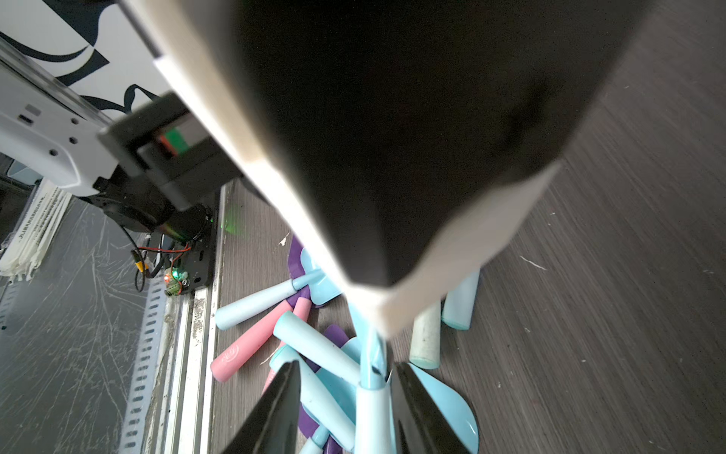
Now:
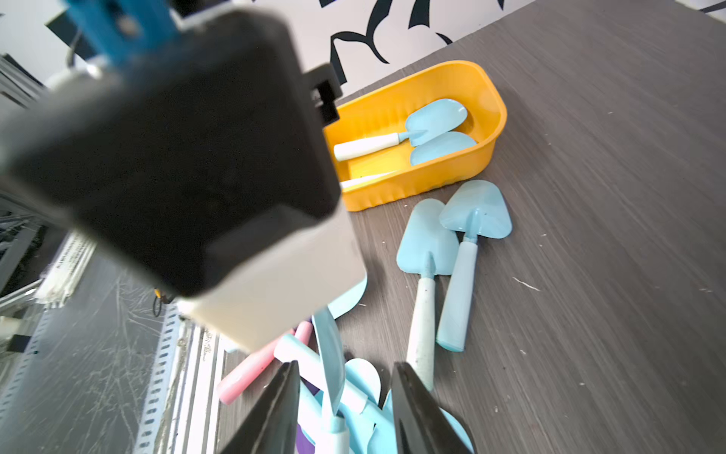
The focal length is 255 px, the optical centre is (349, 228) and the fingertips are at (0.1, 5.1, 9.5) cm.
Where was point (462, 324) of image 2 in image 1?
[468, 304]
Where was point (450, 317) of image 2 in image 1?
[456, 297]
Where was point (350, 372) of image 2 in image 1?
[352, 350]
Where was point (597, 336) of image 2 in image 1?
[600, 314]
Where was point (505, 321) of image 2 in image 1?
[510, 300]
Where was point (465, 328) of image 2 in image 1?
[471, 307]
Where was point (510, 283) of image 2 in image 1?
[517, 262]
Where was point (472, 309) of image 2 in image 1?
[479, 289]
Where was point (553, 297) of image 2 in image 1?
[559, 276]
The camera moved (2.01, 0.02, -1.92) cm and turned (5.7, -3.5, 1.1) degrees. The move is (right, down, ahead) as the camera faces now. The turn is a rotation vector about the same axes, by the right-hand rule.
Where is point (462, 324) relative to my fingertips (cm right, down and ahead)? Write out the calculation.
Match in image 1: (468, 304)
Lens distortion: small
Corrected for the turn = (468, 304) rotated by (-5.7, 3.5, -1.1) degrees = (494, 333)
Disparity in x = 494 − 462 = 32 px
Pixels from centre = 494 − 349 = 145 px
Depth = (focal length × move right − pixels from centre × move ahead) / disparity = (255 × 2.01 − 145 × (-1.92)) / 32 = (512.55 − (-278.4)) / 32 = 790.95 / 32 = 24.7 cm
Right of the camera ≈ 11.0 cm
Down from the camera ≈ 8.7 cm
Offset = (right, down, depth) − fingertips = (11.0, 8.7, 24.7) − (0.1, 5.1, 9.5) = (10.9, 3.6, 15.2) cm
Would the fingertips close on that exact spot? no
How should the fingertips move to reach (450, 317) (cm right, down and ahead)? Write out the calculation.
Match in image 1: (456, 297)
Lens distortion: small
Corrected for the turn = (456, 297) rotated by (-5.7, 3.5, -1.1) degrees = (480, 325)
Disparity in x = 480 − 450 = 30 px
Pixels from centre = 480 − 349 = 131 px
Depth = (focal length × move right − pixels from centre × move ahead) / disparity = (255 × 2.01 − 131 × (-1.92)) / 30 = (512.55 − (-251.52)) / 30 = 764.07 / 30 = 25.5 cm
Right of the camera ≈ 10.1 cm
Down from the camera ≈ 8.3 cm
Offset = (right, down, depth) − fingertips = (10.1, 8.3, 25.5) − (0.1, 5.1, 9.5) = (10.0, 3.2, 16.0) cm
Would the fingertips close on that exact spot? no
